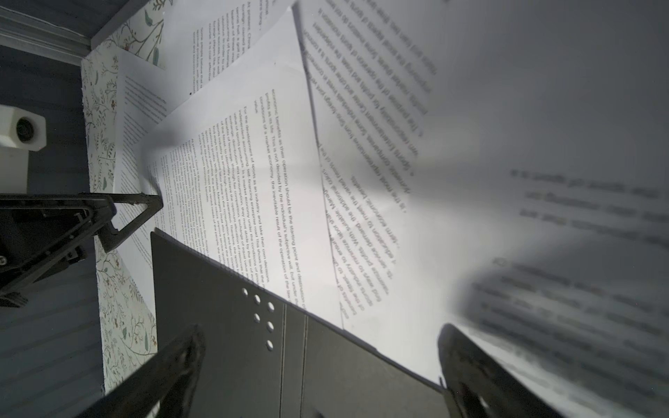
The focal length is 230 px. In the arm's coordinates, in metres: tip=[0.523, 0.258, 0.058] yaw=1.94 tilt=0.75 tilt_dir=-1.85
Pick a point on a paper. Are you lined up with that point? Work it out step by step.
Paper: pixel (535, 256)
Going straight down, the gripper lands at: (366, 300)
Offset right in the picture ≈ 0.068 m
Offset up in the picture ≈ 0.034 m
Picture right, in the arm's axes = (cos(yaw), sin(yaw)) = (cos(1.94), sin(1.94)) = (-0.361, 0.933)
Picture up, in the arm's axes = (-sin(yaw), cos(yaw)) = (-0.933, -0.361)
Move = offset right · picture right + offset up · picture up = 0.068 · (-0.361, 0.933) + 0.034 · (-0.933, -0.361) = (-0.056, 0.051) m
Target = tip + move = (0.523, 0.258) + (-0.056, 0.051) = (0.467, 0.309) m
Distance to move = √((-0.056)² + 0.051²) = 0.076 m
Lined up (within 0.02 m)? 0.076 ≥ 0.02, so no
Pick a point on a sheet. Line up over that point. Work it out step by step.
Sheet: pixel (231, 153)
Going straight down, the gripper lands at: (366, 300)
Offset right in the picture ≈ -0.118 m
Offset up in the picture ≈ 0.085 m
Picture right, in the arm's axes = (cos(yaw), sin(yaw)) = (cos(1.94), sin(1.94)) = (-0.361, 0.933)
Picture up, in the arm's axes = (-sin(yaw), cos(yaw)) = (-0.933, -0.361)
Move = offset right · picture right + offset up · picture up = -0.118 · (-0.361, 0.933) + 0.085 · (-0.933, -0.361) = (-0.037, -0.141) m
Target = tip + move = (0.523, 0.258) + (-0.037, -0.141) = (0.486, 0.117) m
Distance to move = √((-0.037)² + (-0.141)²) = 0.146 m
Lined up before moving (within 0.02 m)? 0.146 ≥ 0.02, so no
